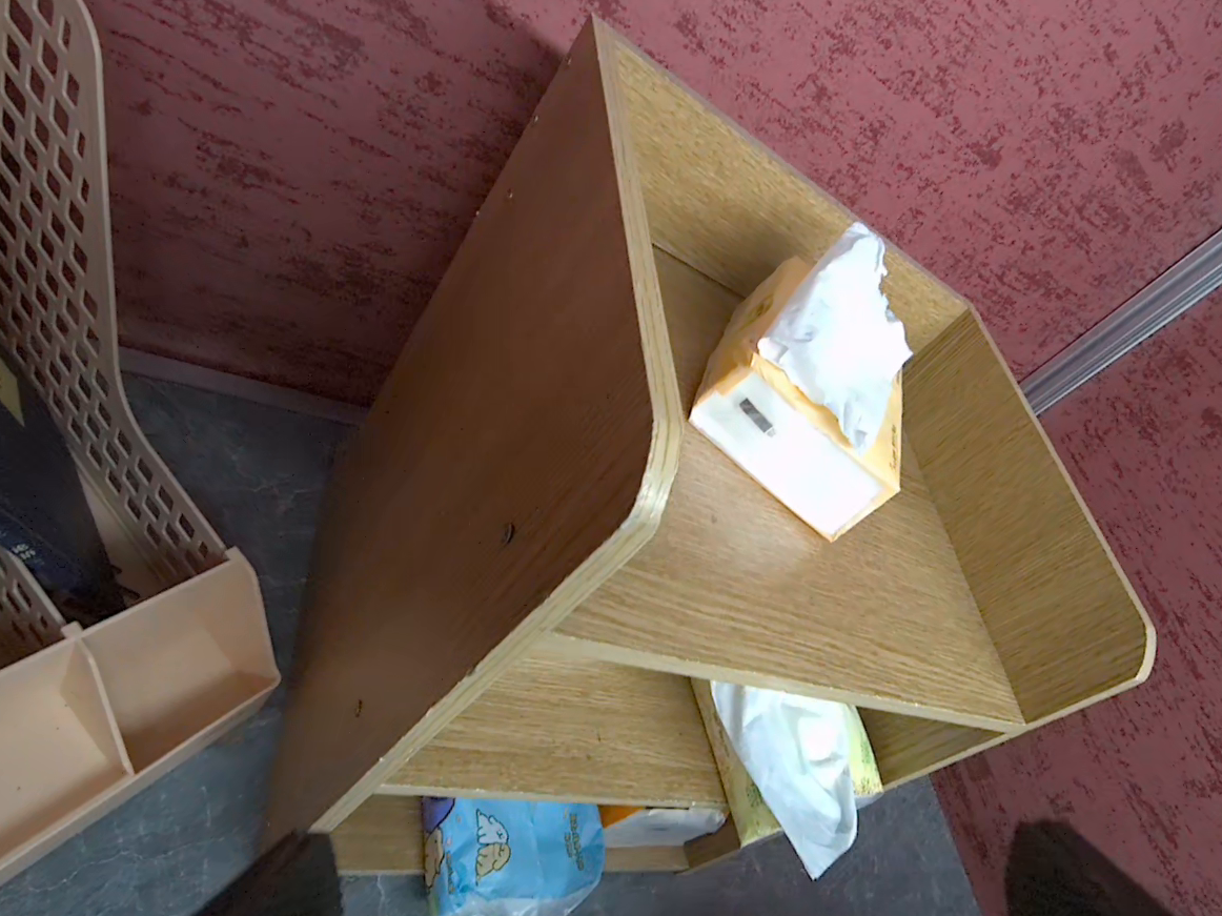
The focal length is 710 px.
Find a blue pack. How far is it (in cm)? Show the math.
Pixel: (510, 856)
Edge pixels: (424, 865), (603, 865)
Size in the image = 603 - 424 = 179 px
Physical size: about 11.4 cm
Distance = focal length * physical size / size in the image = 710 * 11.4 / 179 = 45.2 cm
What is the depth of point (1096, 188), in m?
0.663
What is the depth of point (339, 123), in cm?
45.7
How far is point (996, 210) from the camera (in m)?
0.653
